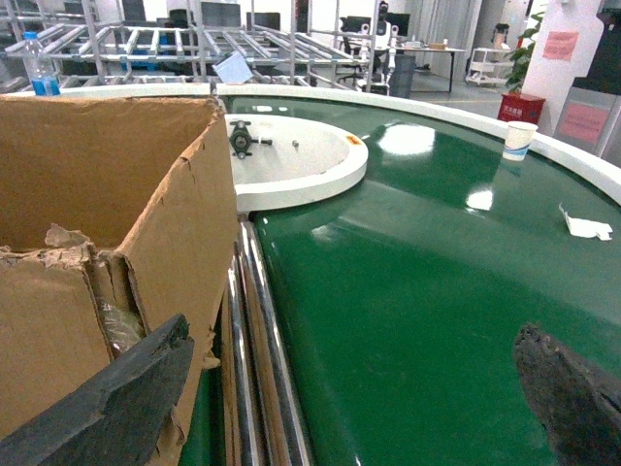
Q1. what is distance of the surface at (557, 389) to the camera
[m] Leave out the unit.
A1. 0.08

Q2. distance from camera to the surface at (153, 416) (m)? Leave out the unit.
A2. 0.08

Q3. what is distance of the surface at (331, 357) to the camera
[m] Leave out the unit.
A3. 0.39

